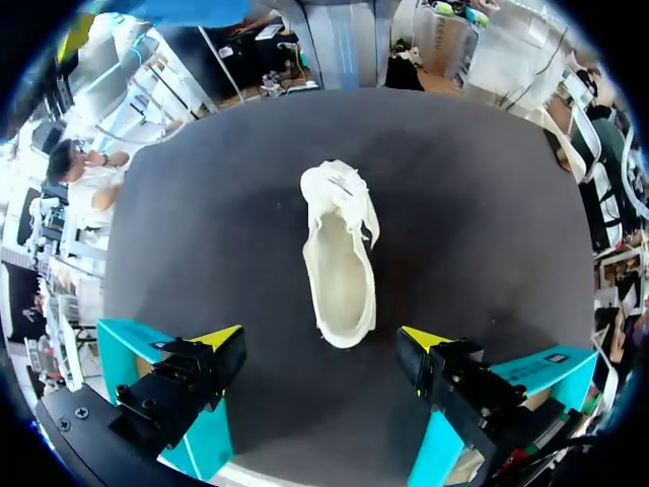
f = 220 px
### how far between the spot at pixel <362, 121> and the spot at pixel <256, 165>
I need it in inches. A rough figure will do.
My estimate is 10 in.

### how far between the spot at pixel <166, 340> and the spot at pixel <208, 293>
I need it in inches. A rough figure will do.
My estimate is 6 in.

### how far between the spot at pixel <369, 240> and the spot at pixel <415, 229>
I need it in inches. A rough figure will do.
My estimate is 3 in.

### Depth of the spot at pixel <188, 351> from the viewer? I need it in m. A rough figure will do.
0.06 m from the camera.

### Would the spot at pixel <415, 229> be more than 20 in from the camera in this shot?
no

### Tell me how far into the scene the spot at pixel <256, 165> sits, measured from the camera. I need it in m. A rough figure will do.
That's 0.43 m.

